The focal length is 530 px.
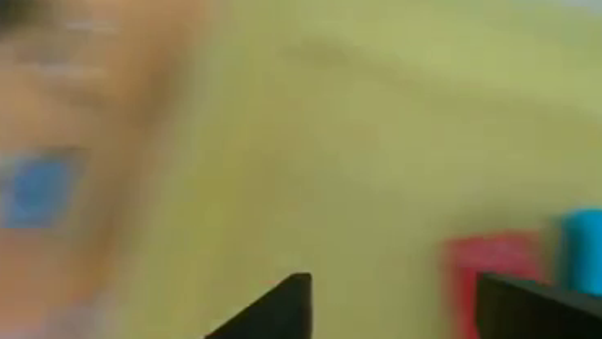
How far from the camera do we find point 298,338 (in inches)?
3.45

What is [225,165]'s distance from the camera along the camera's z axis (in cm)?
23.7

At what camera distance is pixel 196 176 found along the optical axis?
239mm

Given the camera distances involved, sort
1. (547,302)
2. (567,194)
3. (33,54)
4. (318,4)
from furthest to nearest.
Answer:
(33,54)
(318,4)
(567,194)
(547,302)

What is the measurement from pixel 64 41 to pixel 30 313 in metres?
0.12

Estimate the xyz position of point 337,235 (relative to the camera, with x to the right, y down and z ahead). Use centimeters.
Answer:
(1.6, 2.8, 22.3)

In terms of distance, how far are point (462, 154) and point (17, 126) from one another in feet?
0.67

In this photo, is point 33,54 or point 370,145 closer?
point 370,145

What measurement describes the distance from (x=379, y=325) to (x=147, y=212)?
0.371ft

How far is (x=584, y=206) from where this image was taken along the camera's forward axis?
206mm

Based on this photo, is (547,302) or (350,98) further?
(350,98)

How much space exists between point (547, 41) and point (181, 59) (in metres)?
0.16

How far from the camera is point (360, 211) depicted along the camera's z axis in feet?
0.73

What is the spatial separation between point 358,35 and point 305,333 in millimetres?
167

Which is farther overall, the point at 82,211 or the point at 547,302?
the point at 82,211

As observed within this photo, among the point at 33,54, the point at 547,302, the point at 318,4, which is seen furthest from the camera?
the point at 33,54

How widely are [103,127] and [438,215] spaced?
0.508ft

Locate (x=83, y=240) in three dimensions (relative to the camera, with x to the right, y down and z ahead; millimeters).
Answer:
(-96, 32, 244)

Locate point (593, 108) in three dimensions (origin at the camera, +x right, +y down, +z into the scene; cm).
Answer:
(12.2, -2.6, 21.2)

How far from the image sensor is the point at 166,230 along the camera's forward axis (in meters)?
0.24

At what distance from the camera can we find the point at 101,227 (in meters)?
0.24

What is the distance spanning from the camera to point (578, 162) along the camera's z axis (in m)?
0.21

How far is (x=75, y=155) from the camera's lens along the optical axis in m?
0.25
